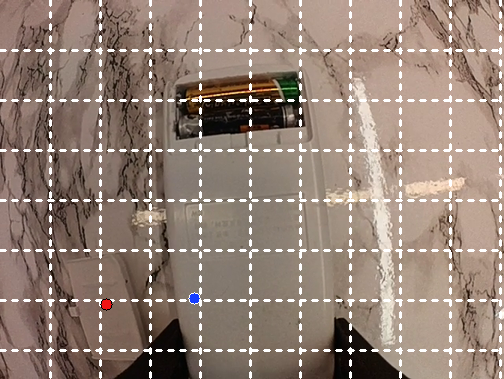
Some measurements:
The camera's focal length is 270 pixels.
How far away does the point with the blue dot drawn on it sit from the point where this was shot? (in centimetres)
8.0 centimetres
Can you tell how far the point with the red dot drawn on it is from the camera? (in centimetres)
9.7 centimetres
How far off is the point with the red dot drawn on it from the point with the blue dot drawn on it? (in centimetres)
5.0 centimetres
